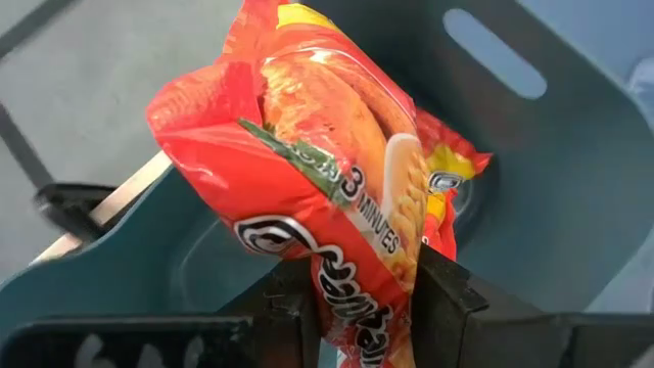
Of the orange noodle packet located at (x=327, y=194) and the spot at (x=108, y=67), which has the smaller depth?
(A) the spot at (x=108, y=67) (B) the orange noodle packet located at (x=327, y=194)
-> B
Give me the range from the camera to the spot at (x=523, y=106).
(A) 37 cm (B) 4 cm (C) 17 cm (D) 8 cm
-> C
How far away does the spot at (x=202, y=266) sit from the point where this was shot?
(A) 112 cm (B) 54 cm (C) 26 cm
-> C
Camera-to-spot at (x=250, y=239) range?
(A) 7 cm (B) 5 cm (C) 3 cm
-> A
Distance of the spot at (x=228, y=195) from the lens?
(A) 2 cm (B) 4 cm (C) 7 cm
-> C
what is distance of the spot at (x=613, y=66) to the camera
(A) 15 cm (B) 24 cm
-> B
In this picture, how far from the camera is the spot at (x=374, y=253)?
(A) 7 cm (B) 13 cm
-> A
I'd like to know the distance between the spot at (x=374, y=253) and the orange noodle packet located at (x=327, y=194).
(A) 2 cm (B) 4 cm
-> A
